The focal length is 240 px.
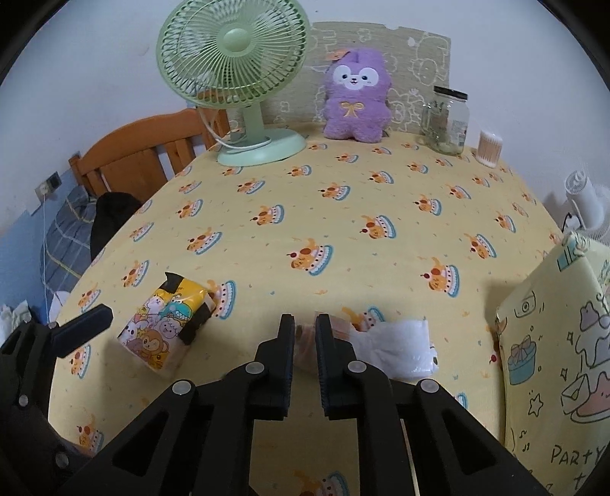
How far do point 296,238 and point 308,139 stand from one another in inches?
12.61

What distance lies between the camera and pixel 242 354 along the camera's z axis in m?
0.148

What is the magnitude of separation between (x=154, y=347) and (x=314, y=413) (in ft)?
0.364

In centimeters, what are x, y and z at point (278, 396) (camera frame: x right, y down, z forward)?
(-0.8, 4.5, 7.0)

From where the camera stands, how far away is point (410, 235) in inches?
8.50

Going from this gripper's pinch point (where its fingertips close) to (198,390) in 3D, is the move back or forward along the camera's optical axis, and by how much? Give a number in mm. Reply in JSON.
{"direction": "back", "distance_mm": 60}

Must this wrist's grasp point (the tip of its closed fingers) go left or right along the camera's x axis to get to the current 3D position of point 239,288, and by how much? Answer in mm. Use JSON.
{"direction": "left", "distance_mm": 53}

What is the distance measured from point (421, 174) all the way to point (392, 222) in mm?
148

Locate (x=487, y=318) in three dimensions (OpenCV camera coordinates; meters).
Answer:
(0.150, 0.045, 0.144)

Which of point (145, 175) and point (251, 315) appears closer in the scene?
point (251, 315)

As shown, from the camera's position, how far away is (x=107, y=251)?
9.66 inches

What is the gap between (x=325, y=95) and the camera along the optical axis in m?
0.451

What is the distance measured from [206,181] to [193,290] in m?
0.250

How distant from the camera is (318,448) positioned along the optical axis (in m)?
0.102

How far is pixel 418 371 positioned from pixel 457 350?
4.7 cm

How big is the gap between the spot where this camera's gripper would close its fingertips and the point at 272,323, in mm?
43

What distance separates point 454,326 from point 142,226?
14.78 inches

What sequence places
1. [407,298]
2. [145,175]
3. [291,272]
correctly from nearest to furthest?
1. [407,298]
2. [291,272]
3. [145,175]

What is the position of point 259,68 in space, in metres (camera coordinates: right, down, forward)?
(-0.060, -0.268, 0.238)

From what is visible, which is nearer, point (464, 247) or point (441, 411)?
point (441, 411)

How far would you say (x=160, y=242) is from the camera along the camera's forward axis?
24.3 cm

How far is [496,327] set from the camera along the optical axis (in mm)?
132

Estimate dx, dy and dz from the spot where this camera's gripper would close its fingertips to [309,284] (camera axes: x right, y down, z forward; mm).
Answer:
(4, -19, 57)

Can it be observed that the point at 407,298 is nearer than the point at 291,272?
Yes

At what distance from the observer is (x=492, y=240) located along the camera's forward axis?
0.661 feet

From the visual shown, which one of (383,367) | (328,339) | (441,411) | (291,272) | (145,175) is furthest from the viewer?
(145,175)

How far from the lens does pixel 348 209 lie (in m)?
0.251
